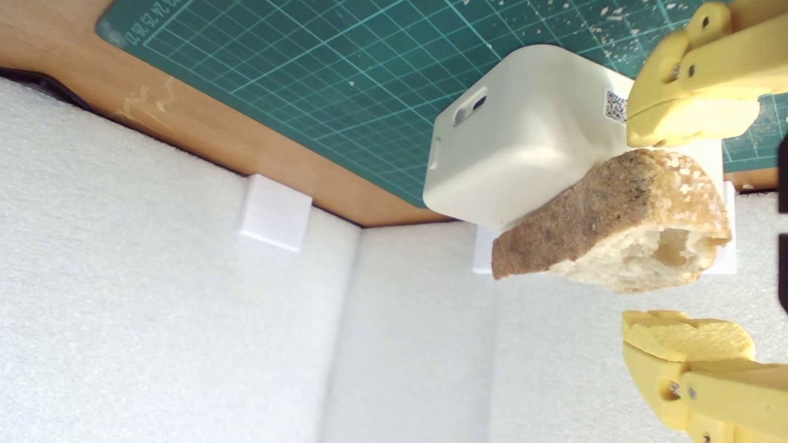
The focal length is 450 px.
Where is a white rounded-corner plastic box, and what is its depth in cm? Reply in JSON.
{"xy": [532, 127], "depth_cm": 21.3}
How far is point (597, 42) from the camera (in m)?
0.21
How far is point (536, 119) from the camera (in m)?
0.21
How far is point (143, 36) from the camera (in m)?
0.28
